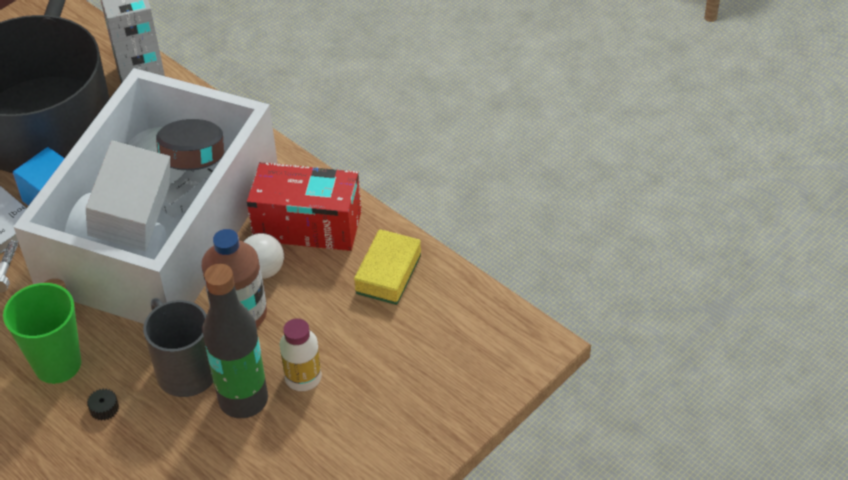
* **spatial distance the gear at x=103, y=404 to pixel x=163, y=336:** 0.11m.
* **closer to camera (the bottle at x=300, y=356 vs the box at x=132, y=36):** The bottle.
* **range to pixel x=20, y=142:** 1.99m.
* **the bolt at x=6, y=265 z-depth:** 1.91m.
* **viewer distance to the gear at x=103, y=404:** 1.77m.
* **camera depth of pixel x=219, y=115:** 1.98m.
